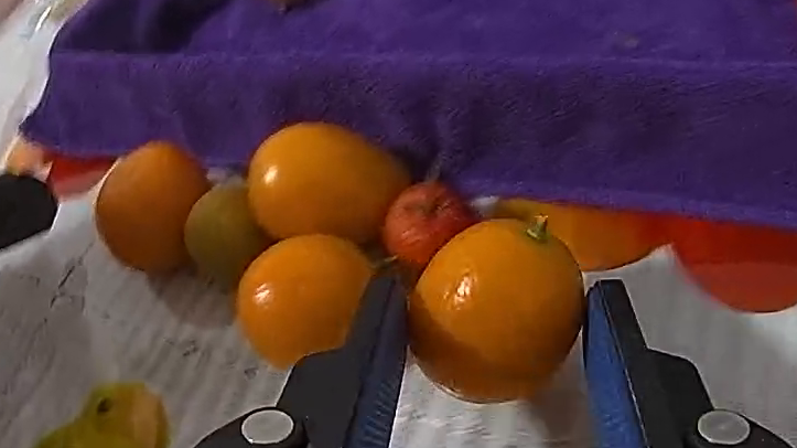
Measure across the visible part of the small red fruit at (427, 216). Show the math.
Physical span ≈ 2.1 cm
Edges: (387, 254), (454, 192)
Span in the image = sqrt((454 - 387)^2 + (254 - 192)^2) = 91 px
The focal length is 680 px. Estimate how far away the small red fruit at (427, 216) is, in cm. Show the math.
Distance from the camera = focal length * physical span / span in the image = 680 * 2.1 / 91 = 15.7 cm
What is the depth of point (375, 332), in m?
0.101
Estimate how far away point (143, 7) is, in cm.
26.7
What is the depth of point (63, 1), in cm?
36.3
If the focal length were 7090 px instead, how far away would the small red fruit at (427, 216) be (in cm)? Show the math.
Distance from the camera = focal length * physical span / span in the image = 7090 * 2.1 / 91 = 163.6 cm
